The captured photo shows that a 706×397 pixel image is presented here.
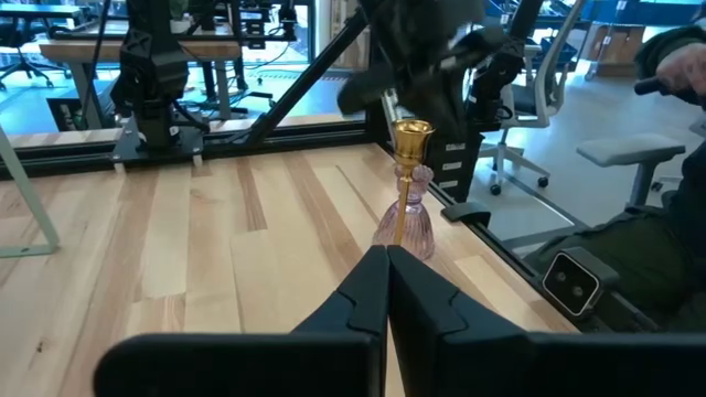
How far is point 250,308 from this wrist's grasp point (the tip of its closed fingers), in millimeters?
248

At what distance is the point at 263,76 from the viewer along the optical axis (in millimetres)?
3718

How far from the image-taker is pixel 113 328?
0.971 ft

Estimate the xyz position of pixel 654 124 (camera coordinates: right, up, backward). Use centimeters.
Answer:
(310.2, 80.5, -366.1)

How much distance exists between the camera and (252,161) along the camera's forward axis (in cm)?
58.7

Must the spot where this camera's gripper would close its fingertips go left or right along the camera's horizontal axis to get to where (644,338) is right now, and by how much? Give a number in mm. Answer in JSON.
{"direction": "right", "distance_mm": 19}

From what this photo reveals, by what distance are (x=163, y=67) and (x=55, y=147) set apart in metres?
0.246

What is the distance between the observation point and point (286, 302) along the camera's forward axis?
32.9cm

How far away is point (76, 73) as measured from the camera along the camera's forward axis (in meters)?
1.539

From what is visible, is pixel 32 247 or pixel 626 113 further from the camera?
pixel 626 113

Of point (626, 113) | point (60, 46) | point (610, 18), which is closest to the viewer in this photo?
point (60, 46)

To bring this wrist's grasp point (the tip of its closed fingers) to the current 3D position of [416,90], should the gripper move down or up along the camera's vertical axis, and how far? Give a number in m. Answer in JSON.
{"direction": "up", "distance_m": 0.123}

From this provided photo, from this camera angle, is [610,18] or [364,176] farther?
[610,18]

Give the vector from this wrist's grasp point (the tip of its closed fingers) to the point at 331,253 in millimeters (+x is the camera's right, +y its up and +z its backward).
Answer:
(-37, -37, -282)

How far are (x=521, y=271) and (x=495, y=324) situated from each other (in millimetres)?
352

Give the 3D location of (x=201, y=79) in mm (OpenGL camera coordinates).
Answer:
(-1363, 1076, -3137)

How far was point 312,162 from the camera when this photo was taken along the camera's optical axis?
1.945ft

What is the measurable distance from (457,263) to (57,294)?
1.278 feet

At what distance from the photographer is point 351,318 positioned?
6.3cm

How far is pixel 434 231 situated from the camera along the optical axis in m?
0.438

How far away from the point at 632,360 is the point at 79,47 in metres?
1.995

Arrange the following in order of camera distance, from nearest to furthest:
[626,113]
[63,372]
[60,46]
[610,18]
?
[63,372] < [60,46] < [626,113] < [610,18]

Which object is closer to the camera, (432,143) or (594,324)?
(594,324)

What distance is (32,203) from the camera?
1.126 feet

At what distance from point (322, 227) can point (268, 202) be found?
0.094 meters

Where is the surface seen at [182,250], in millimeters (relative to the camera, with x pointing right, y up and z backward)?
(-188, -53, -385)

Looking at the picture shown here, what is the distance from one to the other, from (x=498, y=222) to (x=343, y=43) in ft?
5.585
